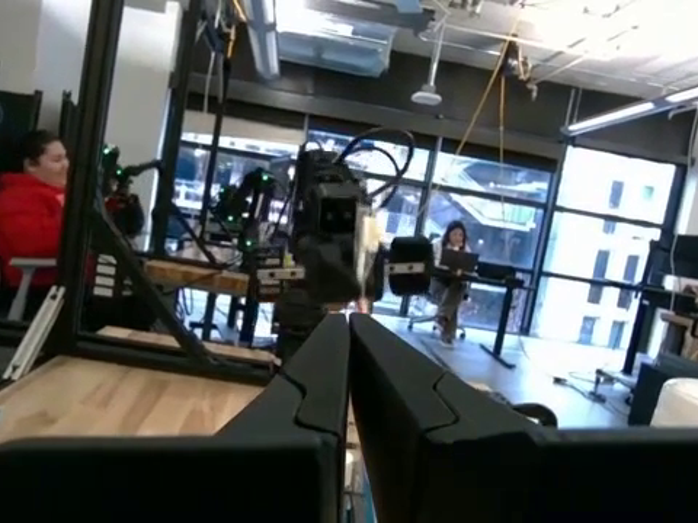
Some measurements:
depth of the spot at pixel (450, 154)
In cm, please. 479.9cm
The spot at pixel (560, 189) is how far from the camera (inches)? 192.6in
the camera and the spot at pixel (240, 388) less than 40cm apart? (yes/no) no
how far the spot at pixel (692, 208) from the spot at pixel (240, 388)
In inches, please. 210.9in
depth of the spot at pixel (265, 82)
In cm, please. 454.3cm
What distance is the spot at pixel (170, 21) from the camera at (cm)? 357.1cm
